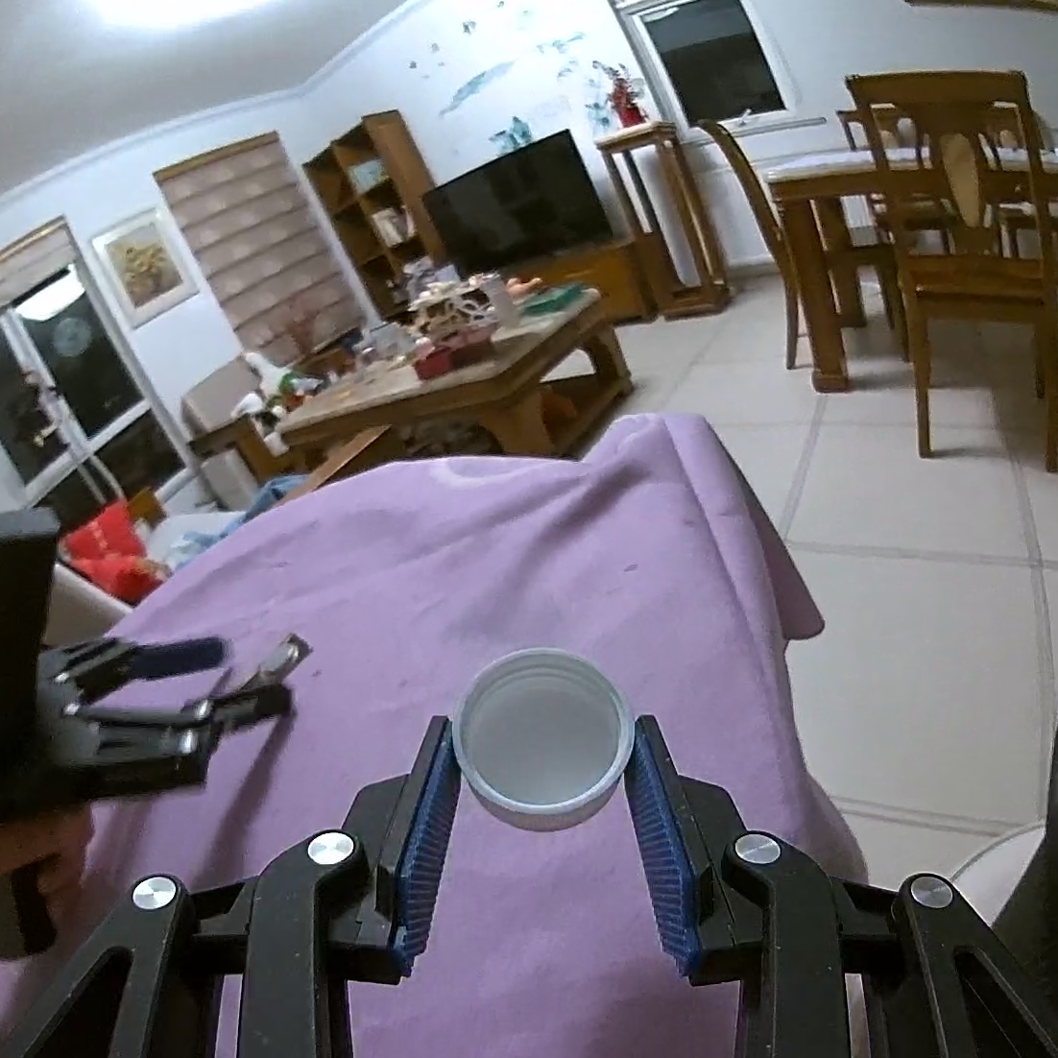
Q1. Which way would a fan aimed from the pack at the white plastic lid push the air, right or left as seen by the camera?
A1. right

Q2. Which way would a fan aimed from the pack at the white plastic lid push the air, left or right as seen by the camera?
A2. right

